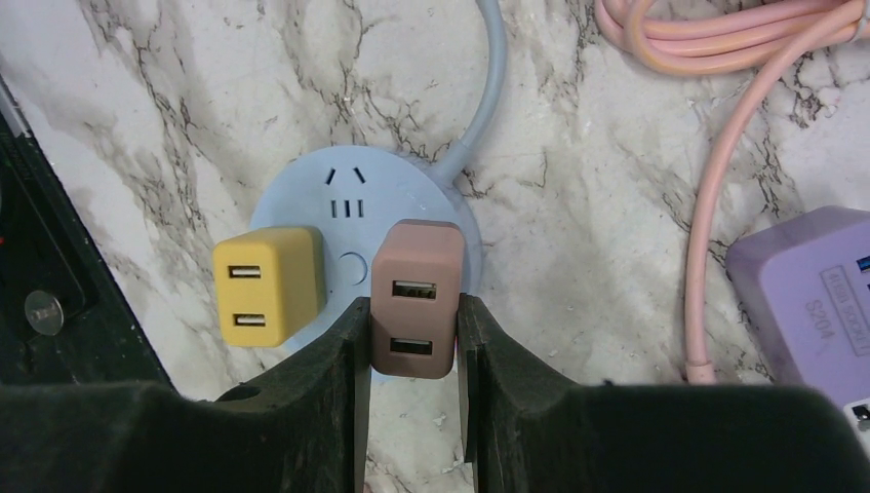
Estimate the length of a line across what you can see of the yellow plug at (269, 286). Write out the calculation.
Physical span ~ 4.3 cm
Edges: (215, 290), (323, 284)
Span in pixels = sqrt((323 - 215)**2 + (290 - 284)**2) = 108 px
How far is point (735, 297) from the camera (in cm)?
19.0
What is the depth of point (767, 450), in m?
0.031
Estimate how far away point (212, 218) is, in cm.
24.5
